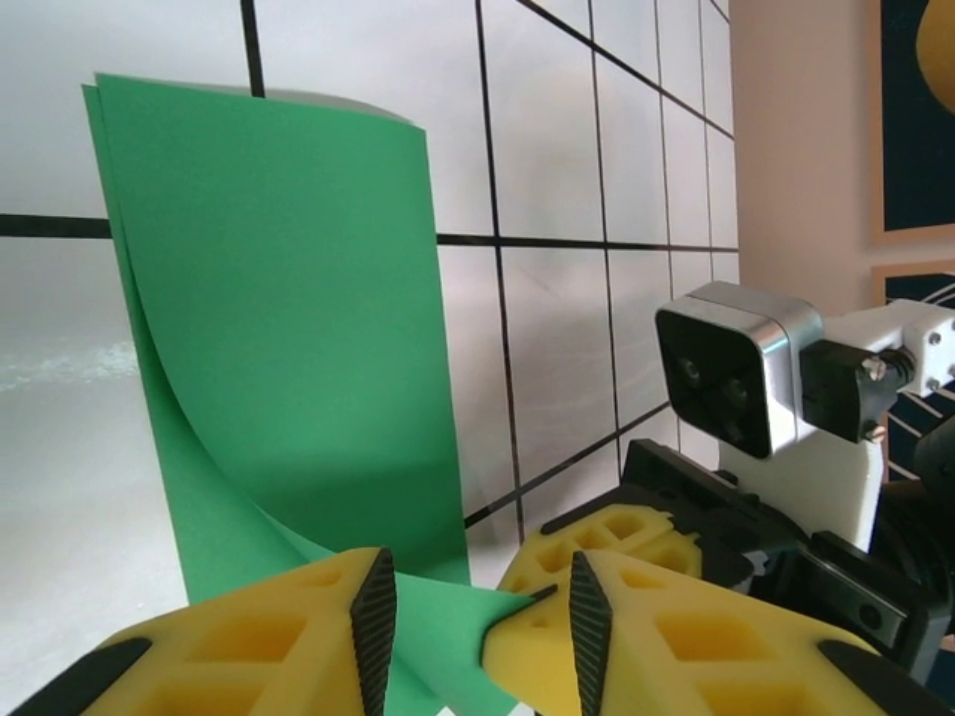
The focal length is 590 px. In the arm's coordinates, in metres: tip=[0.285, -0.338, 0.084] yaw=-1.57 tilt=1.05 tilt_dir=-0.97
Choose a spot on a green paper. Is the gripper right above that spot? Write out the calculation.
Green paper: at (240, 536)
Going straight down, the gripper lands at: (220, 517)
Gap right in the picture ≈ 0.006 m
Gap up in the picture ≈ -0.005 m
Picture right, in the arm's axes = (cos(yaw), sin(yaw)) = (cos(-1.57), sin(-1.57)) = (0.001, -1.000)
Picture up, in the arm's axes = (-sin(yaw), cos(yaw)) = (1.000, 0.001)
Move = gap right × picture right + gap up × picture up = 0.006 × (0.001, -1.000) + (-0.005) × (1.000, 0.001) = (-0.005, -0.006) m
Target = tip + move = (0.285, -0.338) + (-0.005, -0.006) = (0.280, -0.344) m
Distance to move = √((-0.005)² + (-0.006)²) = 0.008 m
Lined up (within 0.02 m)? 0.008 < 0.02, so yes
